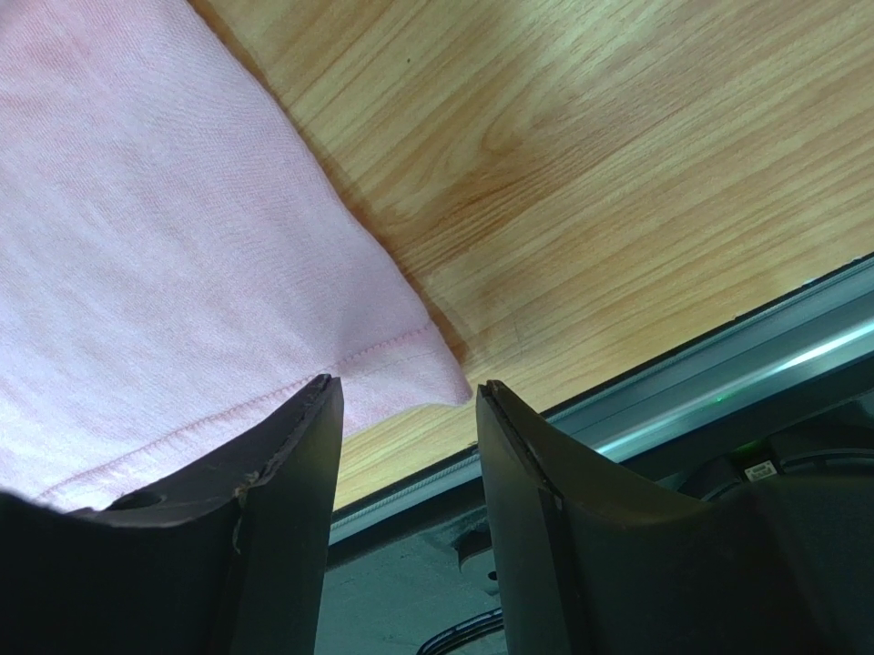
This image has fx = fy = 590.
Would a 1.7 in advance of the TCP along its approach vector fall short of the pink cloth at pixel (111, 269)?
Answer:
nope
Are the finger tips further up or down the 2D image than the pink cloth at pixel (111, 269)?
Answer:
down
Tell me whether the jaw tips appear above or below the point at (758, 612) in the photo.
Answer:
above
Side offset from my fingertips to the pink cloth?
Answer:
left by 2.9 in
